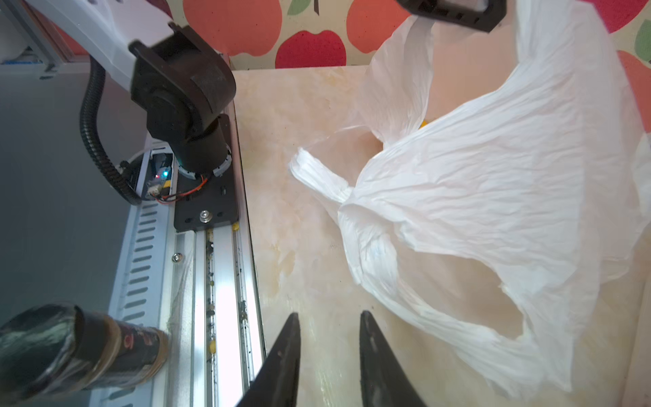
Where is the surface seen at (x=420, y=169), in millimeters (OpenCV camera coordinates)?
(50, -12, 123)

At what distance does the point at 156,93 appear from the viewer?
0.203 metres

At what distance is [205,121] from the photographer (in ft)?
0.743

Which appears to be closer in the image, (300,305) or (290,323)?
(290,323)

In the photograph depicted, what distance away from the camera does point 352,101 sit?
18.26 inches

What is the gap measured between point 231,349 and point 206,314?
0.041 m

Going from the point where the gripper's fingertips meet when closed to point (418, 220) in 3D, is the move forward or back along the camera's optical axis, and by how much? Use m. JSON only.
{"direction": "forward", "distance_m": 0.024}

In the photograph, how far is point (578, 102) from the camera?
121mm

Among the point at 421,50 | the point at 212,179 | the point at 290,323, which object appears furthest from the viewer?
the point at 212,179

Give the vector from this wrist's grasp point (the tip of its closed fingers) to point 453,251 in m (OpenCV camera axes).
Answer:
(0.066, -0.023, 0.024)

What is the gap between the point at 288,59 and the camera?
56.4 centimetres

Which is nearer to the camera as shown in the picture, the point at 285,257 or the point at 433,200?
the point at 433,200

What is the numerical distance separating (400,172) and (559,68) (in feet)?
0.326

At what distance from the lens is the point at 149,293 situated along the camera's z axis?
0.229 metres

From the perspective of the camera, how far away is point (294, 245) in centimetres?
27.6

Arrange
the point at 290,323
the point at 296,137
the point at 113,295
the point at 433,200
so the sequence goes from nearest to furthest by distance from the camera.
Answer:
the point at 290,323
the point at 433,200
the point at 113,295
the point at 296,137

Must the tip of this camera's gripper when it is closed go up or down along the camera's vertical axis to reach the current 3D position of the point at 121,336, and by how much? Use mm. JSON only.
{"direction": "down", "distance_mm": 38}

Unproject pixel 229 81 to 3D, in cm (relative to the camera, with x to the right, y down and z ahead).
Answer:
(-10.6, -11.3, 24.4)

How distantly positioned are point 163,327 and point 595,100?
35.2cm

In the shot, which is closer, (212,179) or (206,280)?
(206,280)

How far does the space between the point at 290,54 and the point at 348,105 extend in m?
0.229

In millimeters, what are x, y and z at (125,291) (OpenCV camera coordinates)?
(-203, 91, 228)

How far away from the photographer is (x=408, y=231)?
115 millimetres

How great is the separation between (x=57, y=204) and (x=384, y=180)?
38.3 centimetres

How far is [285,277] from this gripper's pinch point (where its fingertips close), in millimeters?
170

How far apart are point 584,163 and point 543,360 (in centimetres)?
10.1

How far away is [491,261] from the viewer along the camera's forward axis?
0.126 m
